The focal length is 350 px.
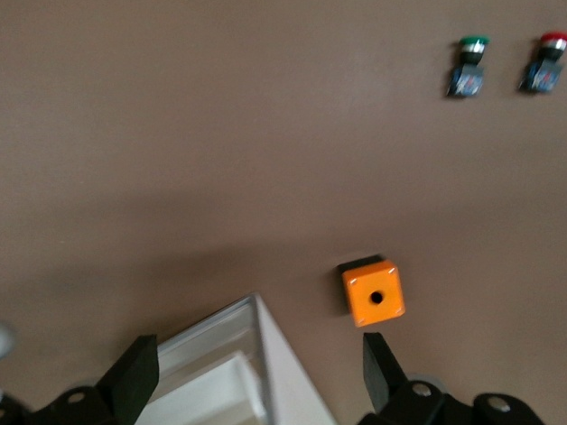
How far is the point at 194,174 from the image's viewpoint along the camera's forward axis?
50.7 cm

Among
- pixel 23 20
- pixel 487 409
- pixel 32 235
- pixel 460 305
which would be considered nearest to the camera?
pixel 487 409

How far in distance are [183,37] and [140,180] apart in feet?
0.68

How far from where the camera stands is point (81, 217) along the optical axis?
0.51 meters

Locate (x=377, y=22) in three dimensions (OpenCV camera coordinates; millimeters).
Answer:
(132, -266, 484)

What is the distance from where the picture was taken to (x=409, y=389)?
0.10 meters

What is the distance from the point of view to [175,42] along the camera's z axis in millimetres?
468

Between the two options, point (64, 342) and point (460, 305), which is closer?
point (64, 342)

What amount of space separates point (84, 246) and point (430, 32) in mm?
591

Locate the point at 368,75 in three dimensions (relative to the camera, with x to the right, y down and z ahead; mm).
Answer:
(122, -197, 499)

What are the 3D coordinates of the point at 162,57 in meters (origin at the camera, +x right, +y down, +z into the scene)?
(-0.163, -0.210, 0.470)

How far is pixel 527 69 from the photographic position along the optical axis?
516 millimetres

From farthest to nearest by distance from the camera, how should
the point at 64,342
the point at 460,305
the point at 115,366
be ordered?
the point at 460,305 > the point at 64,342 > the point at 115,366

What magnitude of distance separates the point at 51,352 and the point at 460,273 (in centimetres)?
67.3

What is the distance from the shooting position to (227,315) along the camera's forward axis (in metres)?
0.53

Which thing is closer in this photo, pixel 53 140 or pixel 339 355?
pixel 53 140

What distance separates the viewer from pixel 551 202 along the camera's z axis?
1.859ft

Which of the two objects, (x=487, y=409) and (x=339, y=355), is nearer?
(x=487, y=409)

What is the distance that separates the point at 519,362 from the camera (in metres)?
0.63

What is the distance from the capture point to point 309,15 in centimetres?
47.5

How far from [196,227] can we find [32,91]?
0.929 ft

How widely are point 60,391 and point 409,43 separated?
76.1 cm

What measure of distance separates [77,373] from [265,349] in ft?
1.21
